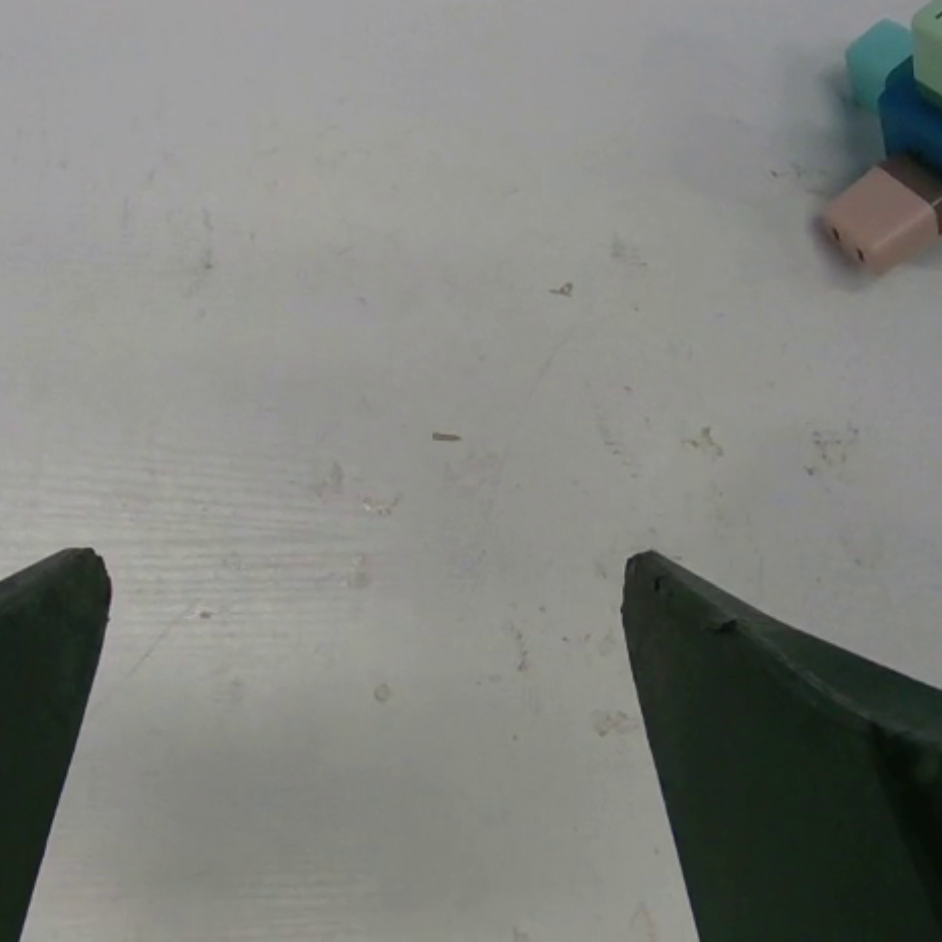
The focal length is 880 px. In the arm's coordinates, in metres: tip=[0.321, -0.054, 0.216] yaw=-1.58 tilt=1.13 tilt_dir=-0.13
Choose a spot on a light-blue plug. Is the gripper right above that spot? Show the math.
Light-blue plug: pixel (876, 53)
Going straight down, the gripper lands at: (259, 625)
Gap right in the picture ≈ 0.283 m
Gap up in the picture ≈ 0.277 m
Picture right, in the arm's axes = (cos(yaw), sin(yaw)) = (cos(-1.58), sin(-1.58)) = (-0.009, -1.000)
Picture up, in the arm's axes = (-sin(yaw), cos(yaw)) = (1.000, -0.009)
Move = gap right × picture right + gap up × picture up = 0.283 × (-0.009, -1.000) + 0.277 × (1.000, -0.009) = (0.274, -0.285) m
New position = tip + move = (0.321, -0.054) + (0.274, -0.285) = (0.595, -0.339) m
Length of the move = √(0.274² + (-0.285)²) = 0.395 m
Lined up (within 0.02 m)? 0.395 ≥ 0.02, so no
